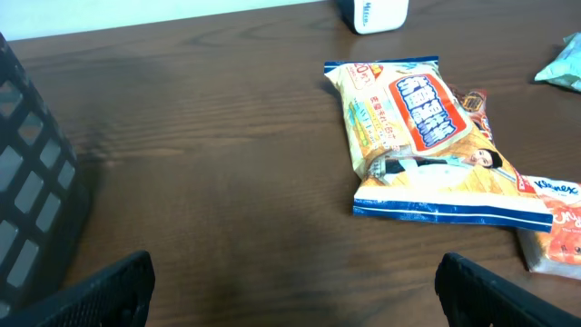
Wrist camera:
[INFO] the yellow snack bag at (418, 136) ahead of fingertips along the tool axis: 0.165 metres
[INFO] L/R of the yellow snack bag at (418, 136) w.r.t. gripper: right
